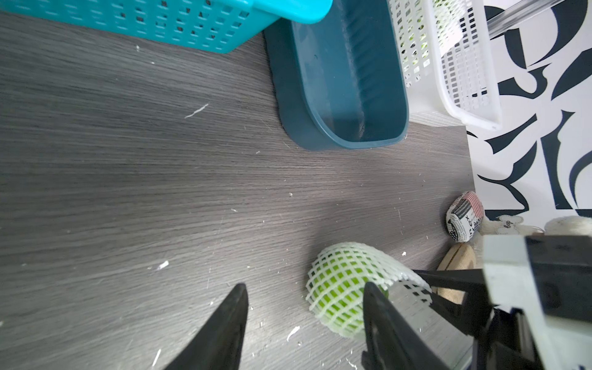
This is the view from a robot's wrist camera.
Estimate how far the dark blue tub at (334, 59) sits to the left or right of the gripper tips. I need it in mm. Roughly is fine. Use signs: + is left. -45
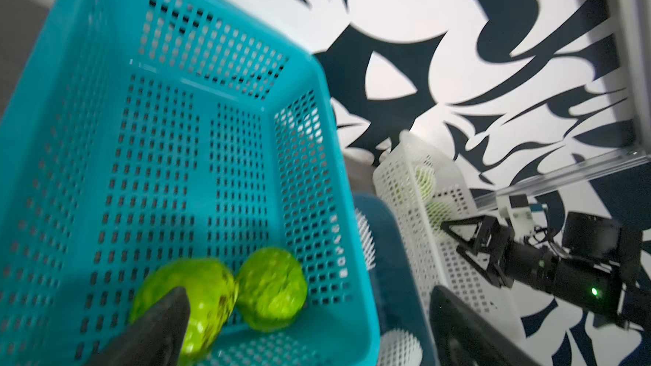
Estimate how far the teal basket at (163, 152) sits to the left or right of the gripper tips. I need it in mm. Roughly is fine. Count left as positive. 152
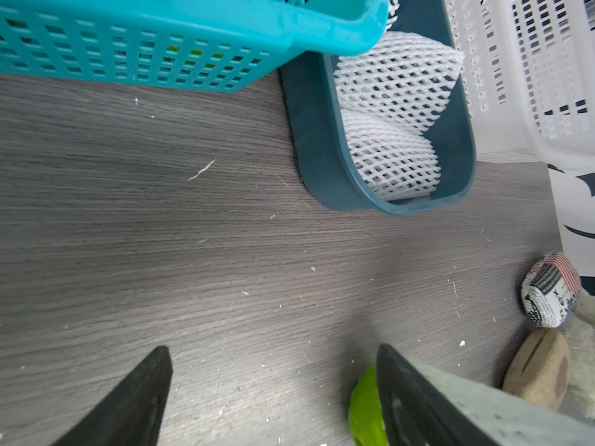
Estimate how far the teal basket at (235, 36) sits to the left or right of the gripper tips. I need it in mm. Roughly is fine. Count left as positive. 11
